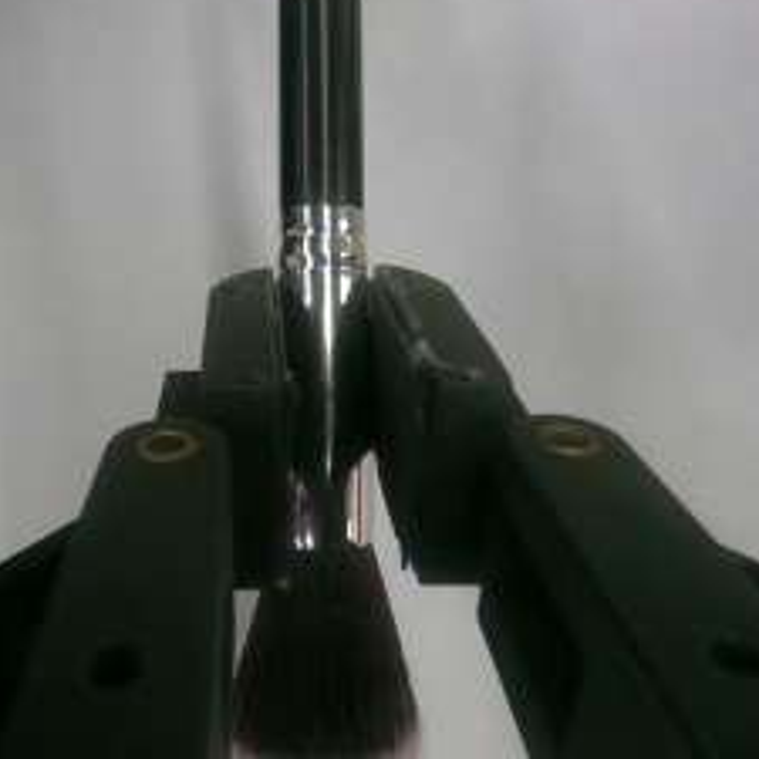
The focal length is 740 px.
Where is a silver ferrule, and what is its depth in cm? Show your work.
Location: (325, 254)
Endpoints: (321, 206), (331, 543)
Span in pixels = √((331 - 321)² + (543 - 206)²) = 337 px
Real span ≈ 4.3 cm
Distance from the camera = focal length · real span / span in pixels = 740 · 4.3 / 337 = 9.4 cm
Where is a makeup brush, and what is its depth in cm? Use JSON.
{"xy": [325, 703], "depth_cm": 8.5}
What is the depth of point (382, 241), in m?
0.198
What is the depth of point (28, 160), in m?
0.223
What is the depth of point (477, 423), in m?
0.074
